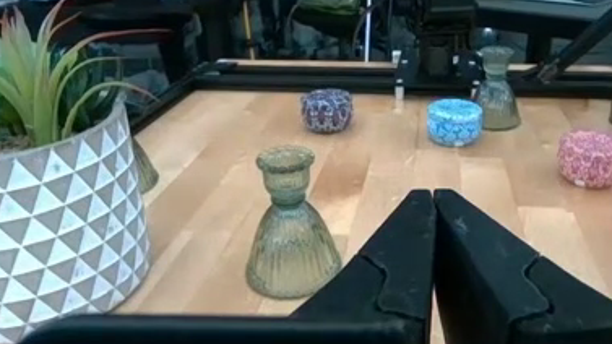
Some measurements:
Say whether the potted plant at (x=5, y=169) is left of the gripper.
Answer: yes
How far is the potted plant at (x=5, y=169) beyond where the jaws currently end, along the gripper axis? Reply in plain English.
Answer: Moving straight along its axis, the tool tip reaches the level of the potted plant at (x=5, y=169) after 15.8 cm.
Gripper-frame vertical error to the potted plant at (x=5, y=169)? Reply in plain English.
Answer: The up/down offset of the potted plant at (x=5, y=169) from the tool axis, in the gripper's frame, is 6.5 cm down.
